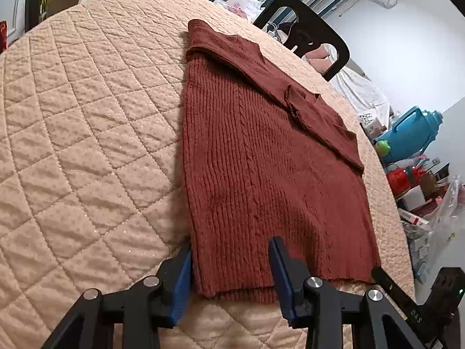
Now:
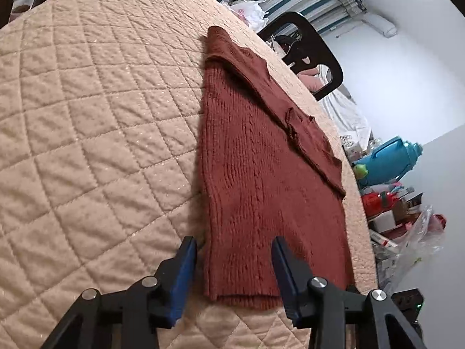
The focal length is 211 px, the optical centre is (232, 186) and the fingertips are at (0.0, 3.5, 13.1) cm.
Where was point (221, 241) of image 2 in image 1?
[209, 234]
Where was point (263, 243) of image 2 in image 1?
[264, 230]
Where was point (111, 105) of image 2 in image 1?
[85, 115]
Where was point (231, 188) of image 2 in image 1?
[217, 176]
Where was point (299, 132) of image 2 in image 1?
[302, 109]
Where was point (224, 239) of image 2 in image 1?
[212, 231]
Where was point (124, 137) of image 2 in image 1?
[97, 142]
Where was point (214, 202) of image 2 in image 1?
[196, 193]
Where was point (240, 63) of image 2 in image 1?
[224, 49]
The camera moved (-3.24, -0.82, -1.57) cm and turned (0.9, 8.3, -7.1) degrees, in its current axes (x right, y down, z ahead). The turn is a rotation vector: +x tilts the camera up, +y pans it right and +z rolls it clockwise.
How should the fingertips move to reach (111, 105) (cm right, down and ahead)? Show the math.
Same point in image 1: (85, 115)
Lens distortion: too large to triangulate
Estimated depth ≈ 11.8 cm
Right of the camera ≈ -8.2 cm
Down from the camera ≈ -5.5 cm
Offset = (right, down, depth) - fingertips = (-8.2, -5.5, 11.8) - (0.0, 3.5, 13.1) = (-8.2, -9.0, -1.3) cm
Between the fingers? no
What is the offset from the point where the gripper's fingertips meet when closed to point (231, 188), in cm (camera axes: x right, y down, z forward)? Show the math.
Same point in image 1: (217, 176)
Lens distortion: small
With the camera's turn undone = (217, 176) rotated by (-0.9, -8.3, 7.1) degrees = (187, 175)
Disparity in x = 187 - 231 = -44 px
Pixels from centre = 187 - 232 = -45 px
Depth = (focal length × move right - pixels from centre × move ahead) / disparity = (211 × (-3.24) - (-45) × (-1.57)) / (-44) = (-683.64 - 70.65) / (-44) = -754.29 / (-44) = 17.1 cm
Right of the camera = (x - centre x) × depth / focal length = (231 - 232) × 17.1 / 211 = -0.1 cm
Down from the camera = (y - centre y) × depth / focal length = (188 - 186) × 17.1 / 211 = 0.2 cm
Offset = (right, down, depth) - fingertips = (-0.1, 0.2, 17.1) - (0.0, 3.5, 13.1) = (-0.1, -3.3, 4.0) cm
Between the fingers? no
